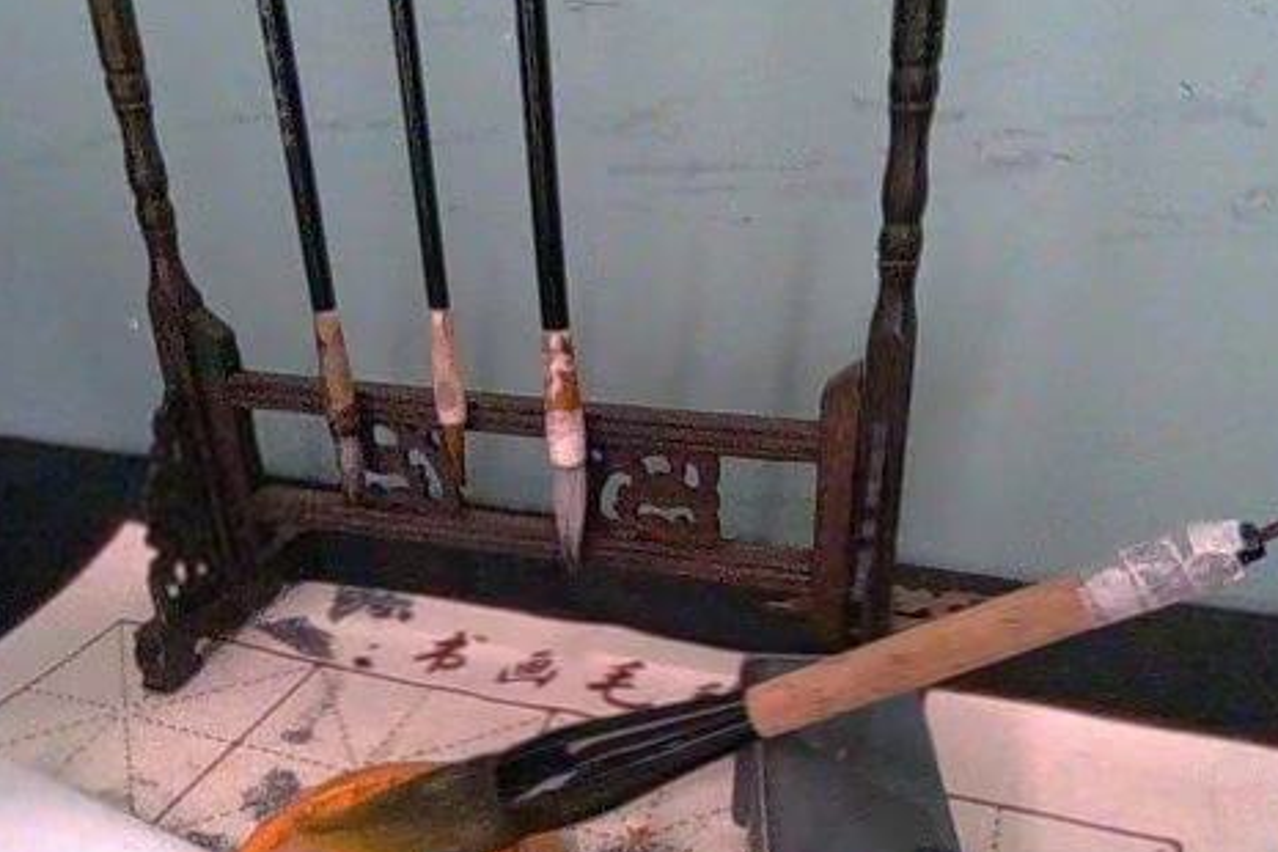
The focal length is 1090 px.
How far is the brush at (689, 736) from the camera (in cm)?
27.5
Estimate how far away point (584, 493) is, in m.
0.35
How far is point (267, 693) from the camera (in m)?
0.41
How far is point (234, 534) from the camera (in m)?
0.42
